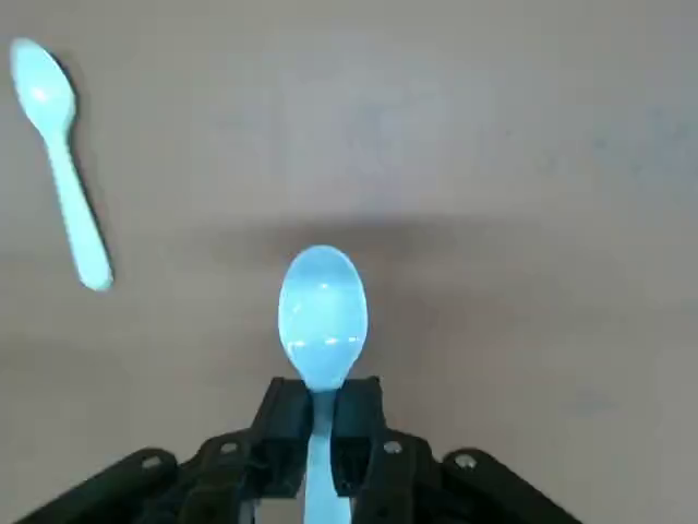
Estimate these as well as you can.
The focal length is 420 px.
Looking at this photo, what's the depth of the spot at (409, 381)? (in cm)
31.4 cm
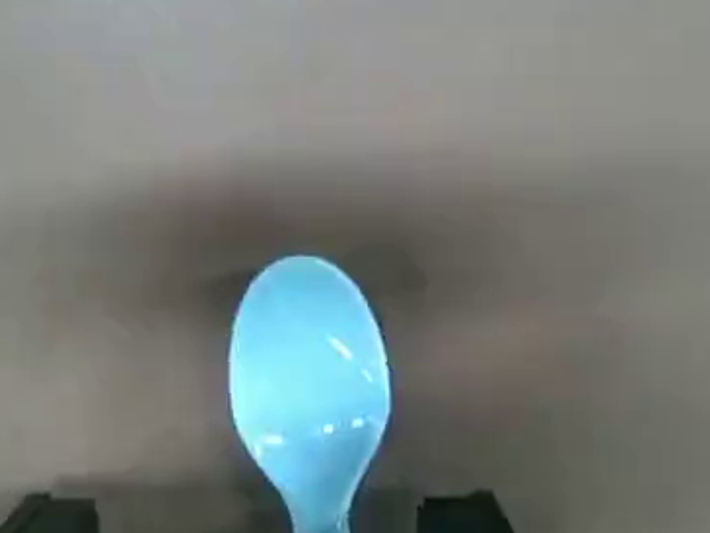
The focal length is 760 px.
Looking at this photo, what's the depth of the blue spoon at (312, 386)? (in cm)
14.4 cm
